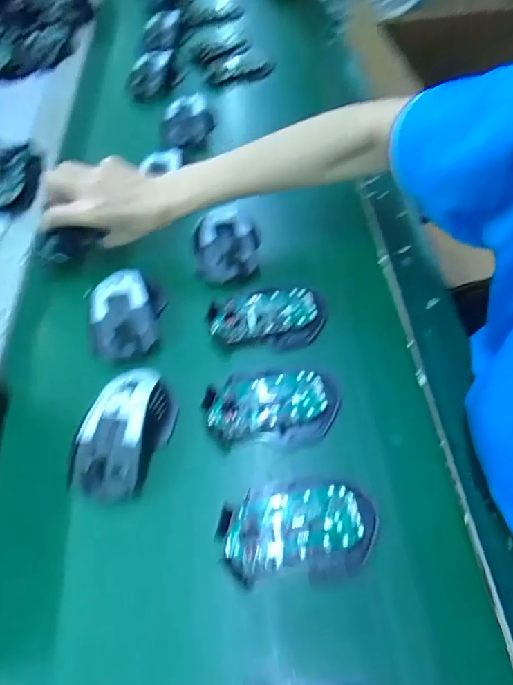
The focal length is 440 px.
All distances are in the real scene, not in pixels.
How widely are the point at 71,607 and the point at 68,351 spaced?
249mm

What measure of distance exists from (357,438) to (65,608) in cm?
31.6

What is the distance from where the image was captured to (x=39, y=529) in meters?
0.434

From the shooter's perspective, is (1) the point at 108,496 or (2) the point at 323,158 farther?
(2) the point at 323,158

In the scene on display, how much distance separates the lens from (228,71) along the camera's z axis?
0.725m

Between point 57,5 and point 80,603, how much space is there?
0.987 m

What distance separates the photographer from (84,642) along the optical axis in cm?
39.2

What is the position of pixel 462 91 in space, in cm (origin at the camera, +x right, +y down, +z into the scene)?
(14.2, -17.3, 31.1)

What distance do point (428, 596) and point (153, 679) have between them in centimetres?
25.3

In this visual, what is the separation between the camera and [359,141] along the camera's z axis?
15.67 inches

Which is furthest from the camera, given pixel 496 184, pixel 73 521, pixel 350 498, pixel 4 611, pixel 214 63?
pixel 214 63

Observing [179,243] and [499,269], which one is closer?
[499,269]

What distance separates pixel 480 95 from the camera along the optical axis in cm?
29.5

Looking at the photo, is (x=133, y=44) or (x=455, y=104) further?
(x=133, y=44)

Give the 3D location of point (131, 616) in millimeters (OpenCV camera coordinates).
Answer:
(-120, 262, 415)

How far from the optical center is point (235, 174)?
0.428 m

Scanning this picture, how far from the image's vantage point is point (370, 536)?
0.320 metres

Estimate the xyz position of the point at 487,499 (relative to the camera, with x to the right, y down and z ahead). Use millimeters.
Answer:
(175, 119, 331)

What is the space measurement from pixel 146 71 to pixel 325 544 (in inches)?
28.36

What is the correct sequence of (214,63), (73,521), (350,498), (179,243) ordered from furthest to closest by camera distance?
(214,63) > (179,243) > (73,521) > (350,498)

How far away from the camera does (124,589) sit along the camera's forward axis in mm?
430

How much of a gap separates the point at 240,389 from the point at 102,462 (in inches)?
5.10

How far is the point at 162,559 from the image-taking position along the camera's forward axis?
0.451m
